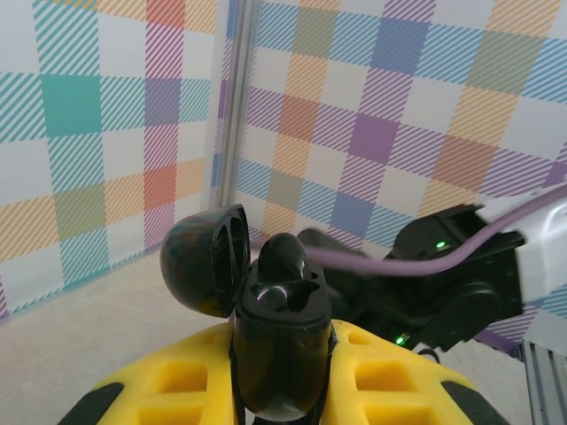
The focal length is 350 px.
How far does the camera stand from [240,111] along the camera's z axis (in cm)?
83.7

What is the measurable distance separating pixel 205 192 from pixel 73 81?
0.421m

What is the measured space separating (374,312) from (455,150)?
515 millimetres

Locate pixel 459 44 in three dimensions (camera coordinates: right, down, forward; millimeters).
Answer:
(313, -293, 596)

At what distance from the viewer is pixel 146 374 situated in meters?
0.063

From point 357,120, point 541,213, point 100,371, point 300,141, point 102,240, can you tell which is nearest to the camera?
point 541,213

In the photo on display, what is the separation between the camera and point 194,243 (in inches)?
2.67

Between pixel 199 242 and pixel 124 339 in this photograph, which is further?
pixel 124 339

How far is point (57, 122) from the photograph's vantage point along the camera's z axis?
0.508 metres

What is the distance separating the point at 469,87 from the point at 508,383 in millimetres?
505

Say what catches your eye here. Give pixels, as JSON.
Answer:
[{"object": "black charging case", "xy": [282, 305]}]

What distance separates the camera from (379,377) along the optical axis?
68 mm

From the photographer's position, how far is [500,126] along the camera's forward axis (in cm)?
60.0

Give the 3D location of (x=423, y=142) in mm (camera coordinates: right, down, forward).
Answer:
(281, -138, 669)

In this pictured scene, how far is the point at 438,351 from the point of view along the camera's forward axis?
0.600m

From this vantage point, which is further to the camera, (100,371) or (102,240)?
(102,240)

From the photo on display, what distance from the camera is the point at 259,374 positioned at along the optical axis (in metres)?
0.066

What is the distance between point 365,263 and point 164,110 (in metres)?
0.576
